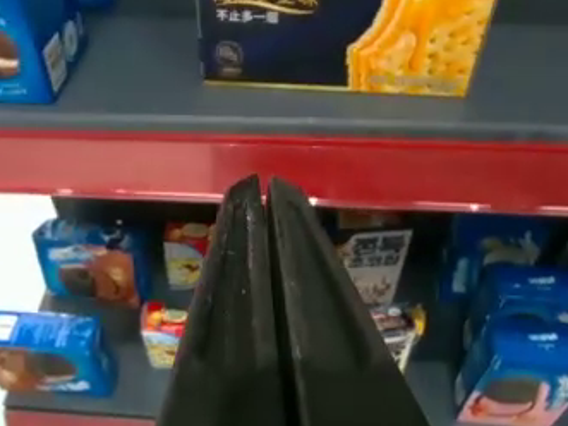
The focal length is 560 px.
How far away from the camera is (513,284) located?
1.996 ft

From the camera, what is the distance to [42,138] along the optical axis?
11.48 inches

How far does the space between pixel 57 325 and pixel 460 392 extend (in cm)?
43.6

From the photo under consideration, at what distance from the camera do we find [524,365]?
0.551 m

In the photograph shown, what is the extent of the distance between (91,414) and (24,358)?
97mm

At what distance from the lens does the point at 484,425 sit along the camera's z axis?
634 mm

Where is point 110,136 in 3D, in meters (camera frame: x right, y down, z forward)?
(-0.094, -0.041, 0.295)

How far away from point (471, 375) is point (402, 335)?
110 millimetres

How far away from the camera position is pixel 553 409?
1.972ft

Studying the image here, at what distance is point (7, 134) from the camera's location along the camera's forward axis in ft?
0.951

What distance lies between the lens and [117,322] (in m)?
0.656

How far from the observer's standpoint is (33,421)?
58.1 centimetres

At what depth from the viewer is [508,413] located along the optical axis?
2.021 feet

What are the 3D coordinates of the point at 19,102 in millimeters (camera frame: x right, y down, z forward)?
(-147, -62, 297)

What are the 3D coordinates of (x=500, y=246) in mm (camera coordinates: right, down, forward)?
(243, 39, 665)
